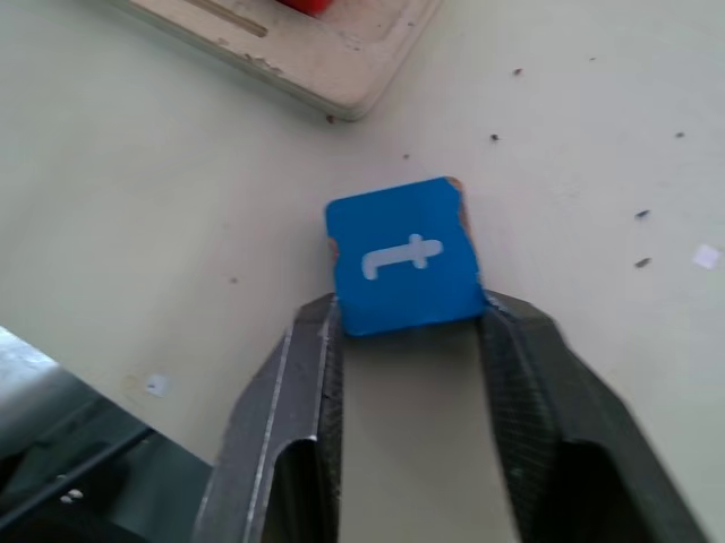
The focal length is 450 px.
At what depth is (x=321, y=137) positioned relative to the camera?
0.374ft

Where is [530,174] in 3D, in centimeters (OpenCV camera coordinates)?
(4.3, -2.4, 11.0)

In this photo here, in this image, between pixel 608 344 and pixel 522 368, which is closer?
pixel 522 368

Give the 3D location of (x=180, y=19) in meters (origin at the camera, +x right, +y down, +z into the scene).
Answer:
(-0.047, -0.067, 0.119)

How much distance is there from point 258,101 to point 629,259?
99 millimetres

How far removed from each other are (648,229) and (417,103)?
0.209 ft

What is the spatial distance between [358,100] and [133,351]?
0.083m

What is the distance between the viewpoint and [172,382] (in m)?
0.105

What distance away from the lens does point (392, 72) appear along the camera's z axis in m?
0.114

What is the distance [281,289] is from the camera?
108 millimetres

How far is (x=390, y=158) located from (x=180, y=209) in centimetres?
5.5

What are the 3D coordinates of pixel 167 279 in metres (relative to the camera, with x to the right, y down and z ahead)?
(-0.047, 0.002, 0.110)

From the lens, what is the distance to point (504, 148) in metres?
0.112

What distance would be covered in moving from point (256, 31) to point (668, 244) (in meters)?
0.115

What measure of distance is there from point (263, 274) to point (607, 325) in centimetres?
8.1

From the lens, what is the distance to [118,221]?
0.114 meters

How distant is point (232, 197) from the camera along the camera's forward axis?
11.3 centimetres

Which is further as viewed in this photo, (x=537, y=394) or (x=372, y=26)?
(x=372, y=26)

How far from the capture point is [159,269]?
0.110 metres

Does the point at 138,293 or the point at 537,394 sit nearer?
the point at 537,394

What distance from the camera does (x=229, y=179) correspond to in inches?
4.48
